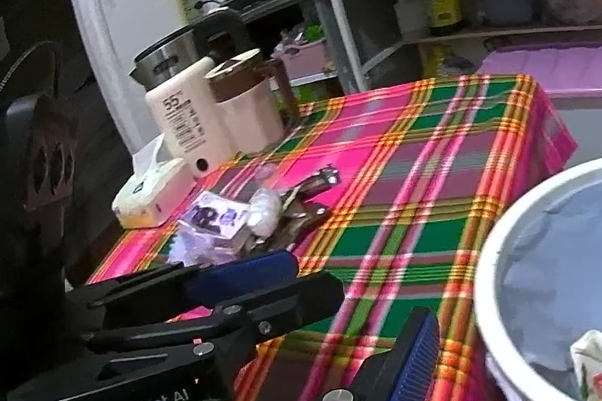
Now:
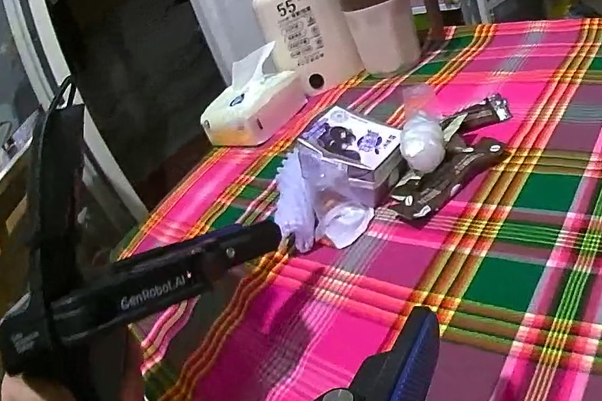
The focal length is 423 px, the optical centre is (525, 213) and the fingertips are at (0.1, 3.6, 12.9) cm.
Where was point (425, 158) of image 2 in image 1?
[263, 226]
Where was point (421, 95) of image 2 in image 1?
[275, 172]
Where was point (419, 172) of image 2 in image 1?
[261, 237]
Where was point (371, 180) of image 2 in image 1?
[230, 247]
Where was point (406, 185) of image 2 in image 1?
[256, 248]
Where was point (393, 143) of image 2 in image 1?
[245, 216]
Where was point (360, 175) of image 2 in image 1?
[222, 244]
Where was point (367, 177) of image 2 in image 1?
[227, 245]
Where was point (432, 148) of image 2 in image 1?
[267, 218]
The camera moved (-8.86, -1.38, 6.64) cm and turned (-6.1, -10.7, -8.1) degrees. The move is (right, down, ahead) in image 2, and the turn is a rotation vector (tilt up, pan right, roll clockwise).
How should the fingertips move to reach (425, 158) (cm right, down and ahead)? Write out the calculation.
Same point in image 1: (263, 226)
Lens distortion: too large to triangulate
Estimated depth ~ 25.8 cm
Right of the camera ~ -6.3 cm
Down from the camera ~ -3.5 cm
From the fingertips = (right, down, depth) - fingertips = (-6.3, -3.5, 25.8) - (0.1, 3.6, 12.9) = (-6.4, -7.1, 12.9) cm
Between the fingers? no
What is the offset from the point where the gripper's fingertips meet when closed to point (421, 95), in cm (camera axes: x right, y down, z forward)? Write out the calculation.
Same point in image 1: (275, 172)
Lens distortion: too large to triangulate
Estimated depth ~ 32.0 cm
Right of the camera ~ -8.2 cm
Down from the camera ~ -9.4 cm
From the fingertips = (right, down, depth) - fingertips = (-8.2, -9.4, 32.0) - (0.1, 3.6, 12.9) = (-8.3, -13.0, 19.1) cm
Between the fingers? no
